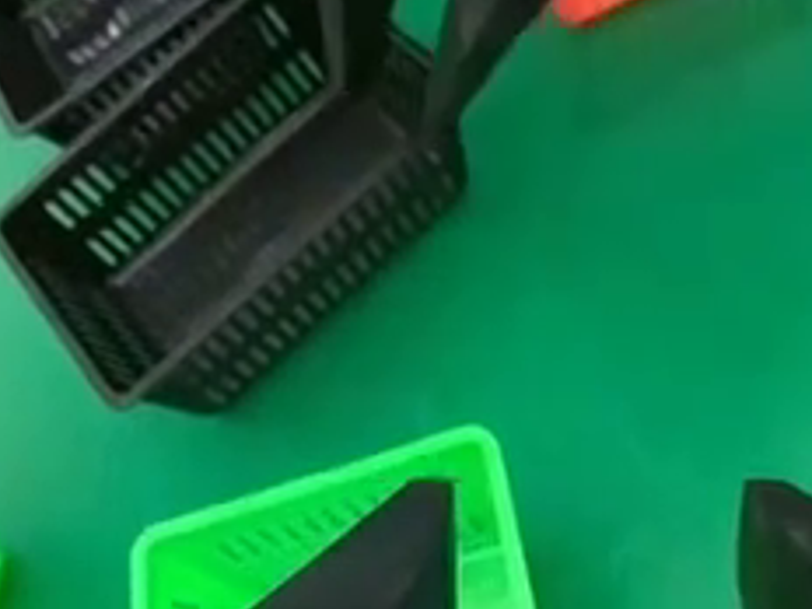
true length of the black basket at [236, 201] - 16.3 cm
